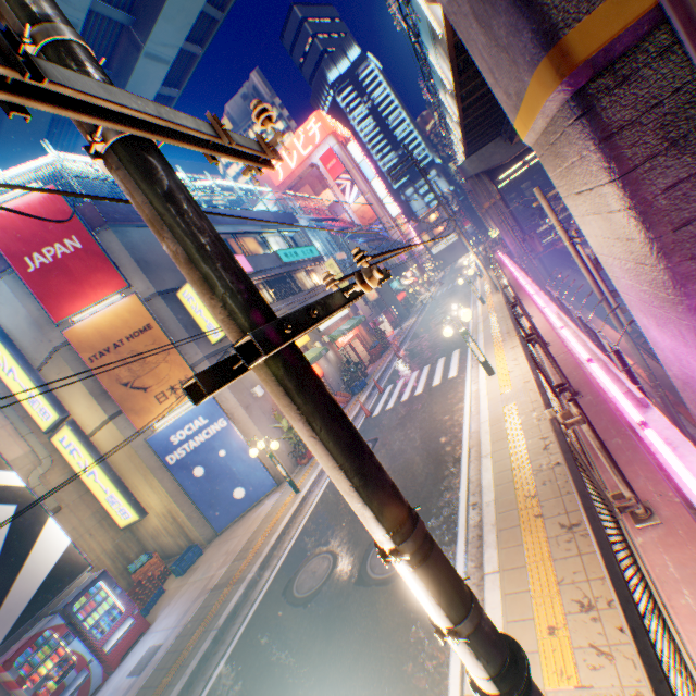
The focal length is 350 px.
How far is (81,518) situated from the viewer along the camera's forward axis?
43.2 feet

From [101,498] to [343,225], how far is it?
138 feet

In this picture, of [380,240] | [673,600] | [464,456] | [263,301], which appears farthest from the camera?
[380,240]

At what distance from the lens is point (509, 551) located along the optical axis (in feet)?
16.1

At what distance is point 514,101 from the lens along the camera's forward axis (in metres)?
5.15

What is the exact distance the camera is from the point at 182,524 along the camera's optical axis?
1291 cm

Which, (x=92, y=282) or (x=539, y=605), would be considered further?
(x=92, y=282)

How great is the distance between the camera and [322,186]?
5822 centimetres

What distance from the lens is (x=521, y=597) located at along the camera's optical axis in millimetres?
4258

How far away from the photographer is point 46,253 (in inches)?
476

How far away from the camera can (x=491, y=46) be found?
471cm

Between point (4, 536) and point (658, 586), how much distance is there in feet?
42.7

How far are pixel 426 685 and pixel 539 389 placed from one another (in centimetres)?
387

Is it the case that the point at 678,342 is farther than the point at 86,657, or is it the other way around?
the point at 86,657

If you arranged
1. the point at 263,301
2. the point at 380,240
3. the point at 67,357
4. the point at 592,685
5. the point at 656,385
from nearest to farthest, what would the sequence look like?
the point at 263,301
the point at 592,685
the point at 656,385
the point at 67,357
the point at 380,240

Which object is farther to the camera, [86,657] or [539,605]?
[86,657]

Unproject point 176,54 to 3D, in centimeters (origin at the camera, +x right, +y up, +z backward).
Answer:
(-1055, 1805, -2144)

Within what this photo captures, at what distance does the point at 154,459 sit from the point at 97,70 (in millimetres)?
13757

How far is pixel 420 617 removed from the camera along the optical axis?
5113 mm

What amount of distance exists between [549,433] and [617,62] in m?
5.59

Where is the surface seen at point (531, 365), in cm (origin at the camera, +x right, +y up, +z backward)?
(222, -22, -422)

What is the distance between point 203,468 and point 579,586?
12.0 m

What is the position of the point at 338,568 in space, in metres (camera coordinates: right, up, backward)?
(-0.19, -4.60, -7.27)
